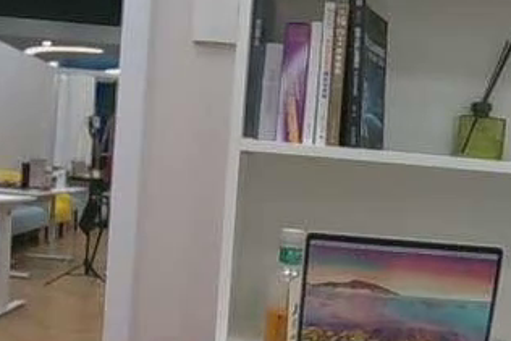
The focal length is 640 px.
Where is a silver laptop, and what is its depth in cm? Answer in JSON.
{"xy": [393, 311], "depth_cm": 94.0}
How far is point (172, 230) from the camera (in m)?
1.231
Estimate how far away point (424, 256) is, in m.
0.921
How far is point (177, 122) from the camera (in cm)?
121.4
